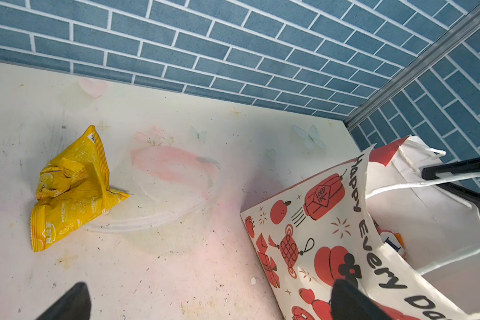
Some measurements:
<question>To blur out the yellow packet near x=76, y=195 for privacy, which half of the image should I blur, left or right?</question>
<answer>left</answer>
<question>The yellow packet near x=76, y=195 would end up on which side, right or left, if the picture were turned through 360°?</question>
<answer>left</answer>
